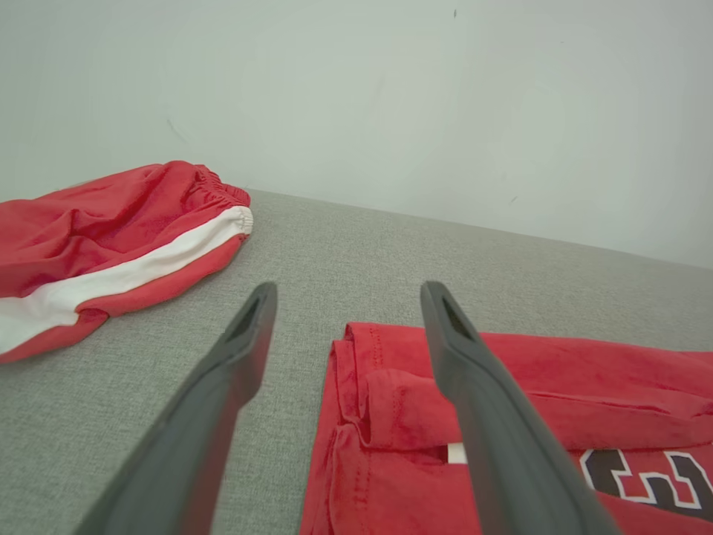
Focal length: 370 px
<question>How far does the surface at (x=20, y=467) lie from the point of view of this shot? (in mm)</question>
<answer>142 millimetres</answer>
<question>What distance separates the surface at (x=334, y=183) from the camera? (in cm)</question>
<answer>58.1 centimetres</answer>
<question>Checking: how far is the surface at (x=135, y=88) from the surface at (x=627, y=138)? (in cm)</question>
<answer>74.4 centimetres</answer>
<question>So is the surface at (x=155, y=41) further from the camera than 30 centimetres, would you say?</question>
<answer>yep</answer>
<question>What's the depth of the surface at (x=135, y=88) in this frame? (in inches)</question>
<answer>19.9 inches</answer>
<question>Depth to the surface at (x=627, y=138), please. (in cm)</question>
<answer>55.8 centimetres</answer>
